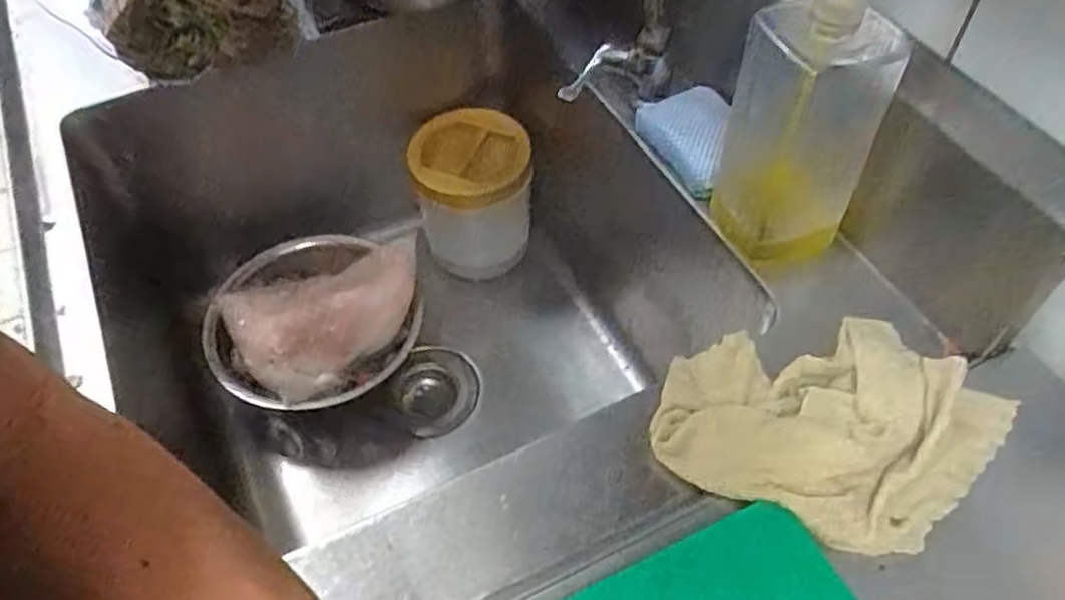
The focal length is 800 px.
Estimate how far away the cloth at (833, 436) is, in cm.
50.5
